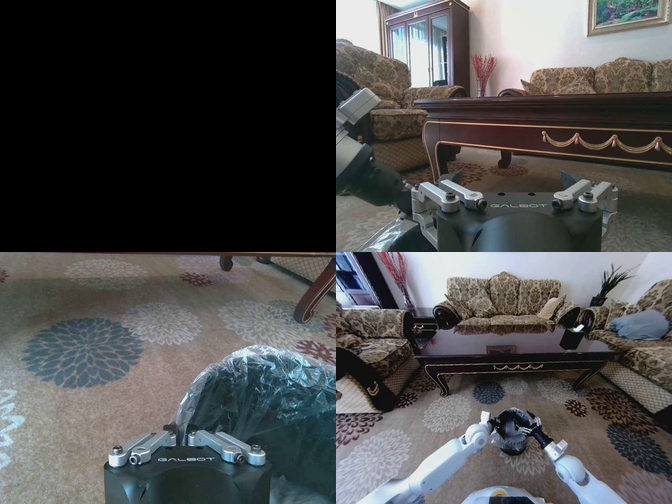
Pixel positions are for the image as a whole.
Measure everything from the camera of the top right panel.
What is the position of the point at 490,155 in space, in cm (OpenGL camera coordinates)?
(-10.6, -27.8, -205.9)

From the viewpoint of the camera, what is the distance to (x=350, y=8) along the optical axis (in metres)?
3.341

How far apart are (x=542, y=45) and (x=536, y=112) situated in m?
2.366

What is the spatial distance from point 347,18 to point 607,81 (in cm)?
399.6

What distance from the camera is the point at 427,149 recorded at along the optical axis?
3.321 ft

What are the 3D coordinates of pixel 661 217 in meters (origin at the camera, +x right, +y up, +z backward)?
(0.695, -0.389, -0.883)

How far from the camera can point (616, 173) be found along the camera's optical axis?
1.475m

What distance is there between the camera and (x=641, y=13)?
2246mm

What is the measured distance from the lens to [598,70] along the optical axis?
2277mm

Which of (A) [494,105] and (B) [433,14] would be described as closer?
(A) [494,105]

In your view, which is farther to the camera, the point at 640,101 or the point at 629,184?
the point at 629,184

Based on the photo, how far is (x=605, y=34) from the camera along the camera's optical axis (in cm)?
242.9

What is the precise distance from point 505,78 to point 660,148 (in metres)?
2.674

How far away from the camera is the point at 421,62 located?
3.429 m

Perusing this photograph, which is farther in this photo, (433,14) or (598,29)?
(433,14)

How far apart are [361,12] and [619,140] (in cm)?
443.6

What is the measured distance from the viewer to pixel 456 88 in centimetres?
178.9
